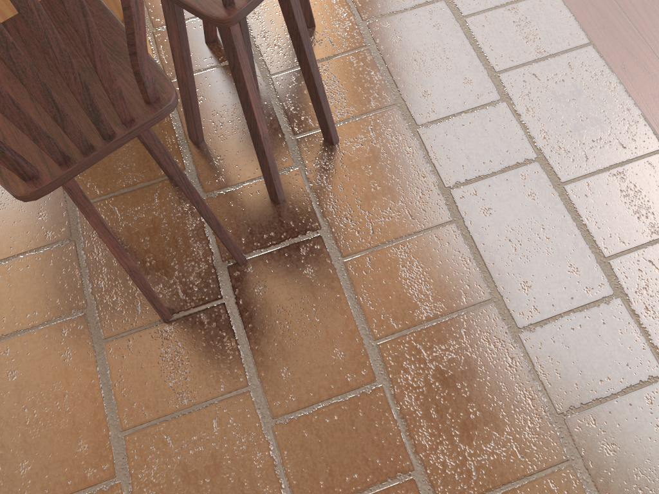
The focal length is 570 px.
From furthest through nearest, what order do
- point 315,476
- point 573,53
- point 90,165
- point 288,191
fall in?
point 573,53 > point 288,191 > point 315,476 > point 90,165

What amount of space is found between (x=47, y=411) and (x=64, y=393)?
0.07 meters

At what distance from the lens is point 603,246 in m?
1.91

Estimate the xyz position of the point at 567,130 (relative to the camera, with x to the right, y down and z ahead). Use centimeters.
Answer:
(87, -43, 209)

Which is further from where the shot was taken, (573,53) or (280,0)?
(573,53)

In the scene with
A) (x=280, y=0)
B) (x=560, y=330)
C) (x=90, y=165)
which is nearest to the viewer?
(x=90, y=165)

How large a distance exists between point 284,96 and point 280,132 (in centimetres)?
17

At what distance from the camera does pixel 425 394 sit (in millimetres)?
1737

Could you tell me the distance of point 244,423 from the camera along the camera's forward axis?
1.72 meters

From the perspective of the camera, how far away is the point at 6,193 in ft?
6.75

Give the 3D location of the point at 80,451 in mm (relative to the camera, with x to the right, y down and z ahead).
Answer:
(-745, 611, 1706)

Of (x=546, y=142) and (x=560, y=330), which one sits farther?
(x=546, y=142)

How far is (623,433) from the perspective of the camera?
168cm

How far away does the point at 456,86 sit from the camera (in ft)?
7.14

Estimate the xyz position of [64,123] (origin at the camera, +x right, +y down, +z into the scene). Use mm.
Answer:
(-462, -215, 996)

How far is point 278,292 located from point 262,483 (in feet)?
1.90

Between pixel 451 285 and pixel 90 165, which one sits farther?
pixel 451 285

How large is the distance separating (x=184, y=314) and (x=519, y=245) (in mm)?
1136

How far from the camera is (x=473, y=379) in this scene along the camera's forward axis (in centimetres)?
175

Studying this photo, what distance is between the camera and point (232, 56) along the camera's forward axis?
1.47 m

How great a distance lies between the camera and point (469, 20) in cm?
230

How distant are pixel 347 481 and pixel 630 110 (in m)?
1.65

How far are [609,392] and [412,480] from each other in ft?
2.15
